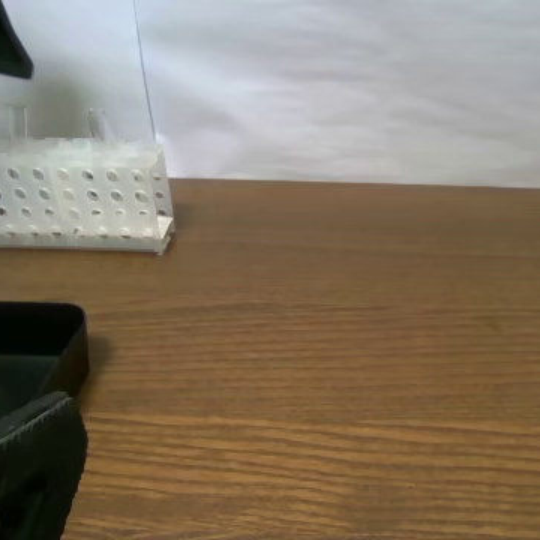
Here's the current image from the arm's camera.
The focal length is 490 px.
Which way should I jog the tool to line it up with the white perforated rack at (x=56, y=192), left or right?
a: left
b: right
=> a
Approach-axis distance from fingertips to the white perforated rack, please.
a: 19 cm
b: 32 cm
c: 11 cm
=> b
